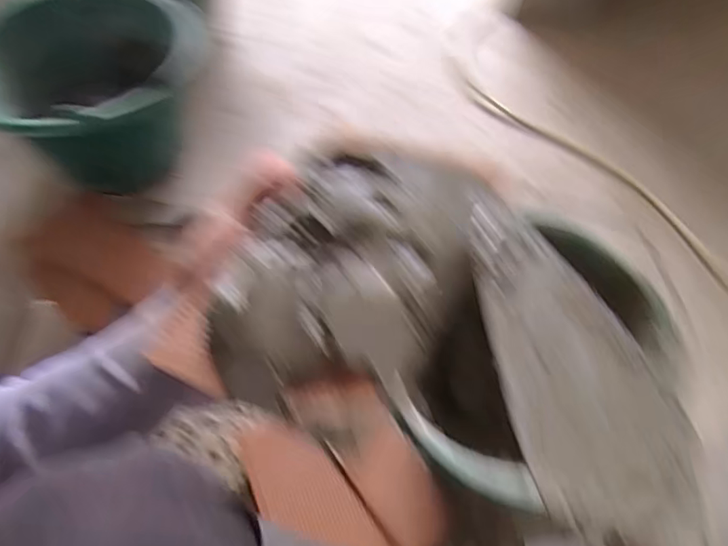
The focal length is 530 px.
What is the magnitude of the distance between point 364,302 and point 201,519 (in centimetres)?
11.7

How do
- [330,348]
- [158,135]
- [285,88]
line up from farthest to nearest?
[285,88] → [158,135] → [330,348]

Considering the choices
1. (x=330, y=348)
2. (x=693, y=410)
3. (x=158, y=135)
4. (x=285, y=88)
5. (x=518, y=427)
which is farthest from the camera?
(x=285, y=88)

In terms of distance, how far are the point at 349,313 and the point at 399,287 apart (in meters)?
0.03

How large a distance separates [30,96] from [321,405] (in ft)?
1.87

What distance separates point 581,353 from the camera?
0.26 meters

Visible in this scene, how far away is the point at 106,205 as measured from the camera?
0.70m

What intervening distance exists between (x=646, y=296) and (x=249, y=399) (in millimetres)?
375

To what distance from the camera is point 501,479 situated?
0.40m

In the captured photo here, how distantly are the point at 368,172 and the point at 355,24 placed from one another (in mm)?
701

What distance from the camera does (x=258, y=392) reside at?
0.870 ft

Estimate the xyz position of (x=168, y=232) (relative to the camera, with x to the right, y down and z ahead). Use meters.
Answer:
(-0.243, -0.051, 0.688)

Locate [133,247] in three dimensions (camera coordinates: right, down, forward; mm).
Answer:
(-283, -33, 684)

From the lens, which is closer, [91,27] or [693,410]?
[693,410]

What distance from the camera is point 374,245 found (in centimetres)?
29.2

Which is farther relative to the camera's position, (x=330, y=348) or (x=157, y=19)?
(x=157, y=19)

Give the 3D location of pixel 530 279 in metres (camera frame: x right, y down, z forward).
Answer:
(0.087, 0.003, 0.268)

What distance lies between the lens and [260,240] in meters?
0.30

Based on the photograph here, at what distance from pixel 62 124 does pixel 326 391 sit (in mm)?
479

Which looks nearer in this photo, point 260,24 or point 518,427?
point 518,427

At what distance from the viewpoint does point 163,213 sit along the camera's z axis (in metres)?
0.70

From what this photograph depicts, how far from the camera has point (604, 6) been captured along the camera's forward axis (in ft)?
3.46

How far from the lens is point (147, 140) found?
0.65 meters
